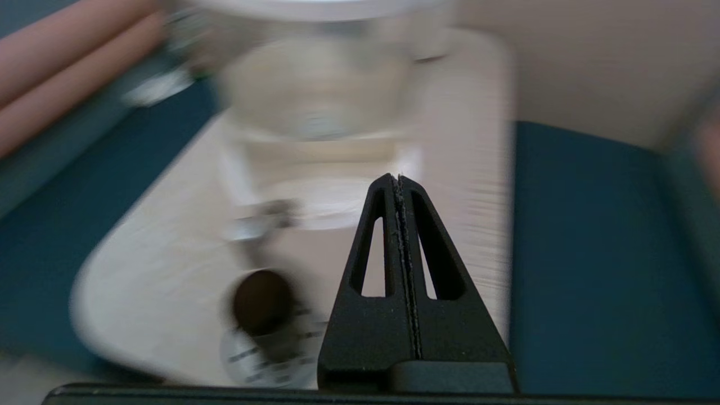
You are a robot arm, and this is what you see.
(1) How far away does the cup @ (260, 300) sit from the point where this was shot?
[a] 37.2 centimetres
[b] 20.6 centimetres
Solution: [a]
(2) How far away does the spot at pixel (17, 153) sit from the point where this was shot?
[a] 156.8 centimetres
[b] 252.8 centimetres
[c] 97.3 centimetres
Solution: [c]
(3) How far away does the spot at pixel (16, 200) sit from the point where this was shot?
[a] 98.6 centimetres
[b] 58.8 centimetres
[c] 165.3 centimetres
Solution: [a]
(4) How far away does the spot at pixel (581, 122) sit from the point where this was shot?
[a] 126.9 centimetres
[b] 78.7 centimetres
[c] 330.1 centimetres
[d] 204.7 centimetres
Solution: [a]
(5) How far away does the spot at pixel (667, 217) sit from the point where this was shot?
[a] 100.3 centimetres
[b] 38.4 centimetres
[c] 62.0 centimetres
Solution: [a]
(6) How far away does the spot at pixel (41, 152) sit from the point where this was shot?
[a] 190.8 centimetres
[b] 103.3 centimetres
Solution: [b]
